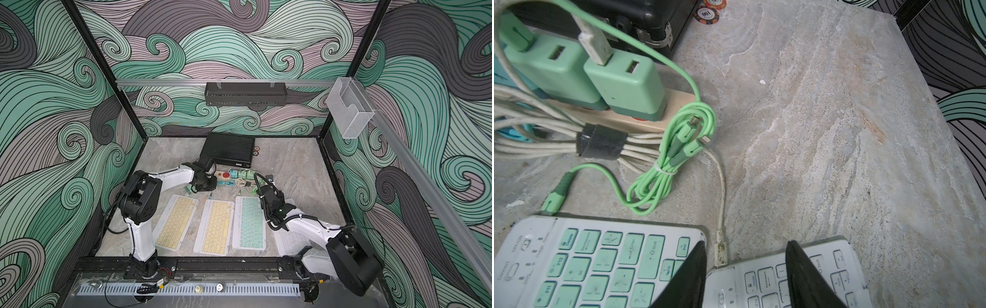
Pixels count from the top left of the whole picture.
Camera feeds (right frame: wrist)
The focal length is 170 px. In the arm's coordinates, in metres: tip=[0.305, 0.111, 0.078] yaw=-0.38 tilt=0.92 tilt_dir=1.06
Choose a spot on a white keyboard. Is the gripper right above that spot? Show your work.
White keyboard: at (771, 282)
Spot straight below the gripper: (731, 246)
Offset right in the picture ≈ 0.036 m
Offset up in the picture ≈ -0.026 m
Picture right, in the arm's axes = (cos(yaw), sin(yaw)) = (cos(-0.38), sin(-0.38)) = (0.929, -0.371)
Picture up, in the arm's axes = (-sin(yaw), cos(yaw)) = (0.371, 0.929)
Move = offset right × picture right + offset up × picture up = 0.036 × (0.929, -0.371) + (-0.026) × (0.371, 0.929) = (0.024, -0.038) m
Target = tip + move = (0.305, 0.111) + (0.024, -0.038) = (0.329, 0.073) m
Length of the move = √(0.024² + (-0.038)²) = 0.045 m
Lined up (within 0.02 m)? 0.045 ≥ 0.02, so no
